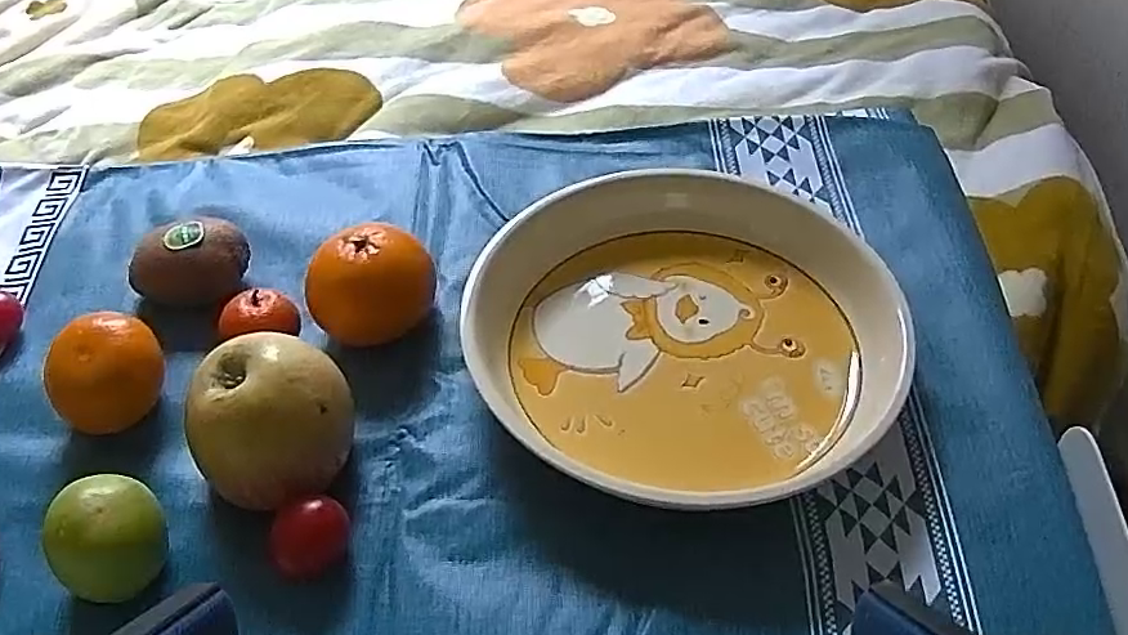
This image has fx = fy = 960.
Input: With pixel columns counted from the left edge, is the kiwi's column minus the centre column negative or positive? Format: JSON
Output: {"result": "negative"}
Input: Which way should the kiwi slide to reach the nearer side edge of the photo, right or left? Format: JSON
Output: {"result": "left"}
